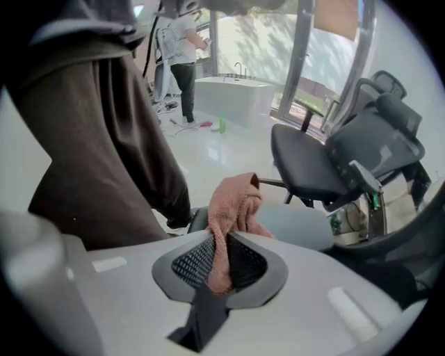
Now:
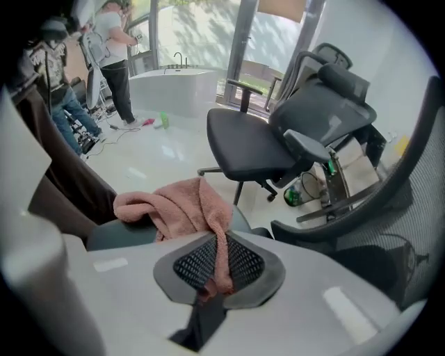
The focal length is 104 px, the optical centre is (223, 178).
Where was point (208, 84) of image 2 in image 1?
[266, 97]
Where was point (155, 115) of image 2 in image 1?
[213, 119]
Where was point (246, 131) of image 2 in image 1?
[307, 150]
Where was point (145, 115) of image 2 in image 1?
[204, 118]
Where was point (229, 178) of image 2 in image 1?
[291, 192]
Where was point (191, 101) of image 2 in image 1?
[248, 112]
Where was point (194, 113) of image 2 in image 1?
[249, 123]
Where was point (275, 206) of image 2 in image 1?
hidden
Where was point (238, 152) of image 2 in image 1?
[302, 170]
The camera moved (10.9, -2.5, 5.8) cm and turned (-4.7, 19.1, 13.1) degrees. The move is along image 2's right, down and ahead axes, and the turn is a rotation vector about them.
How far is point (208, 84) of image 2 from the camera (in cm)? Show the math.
Same point in image 1: (266, 97)
Lens distortion: too large to triangulate
Depth by eye ≈ 118.0 cm
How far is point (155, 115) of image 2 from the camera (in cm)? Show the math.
Same point in image 1: (213, 119)
Lens distortion: too large to triangulate
Depth by eye ≈ 124.4 cm
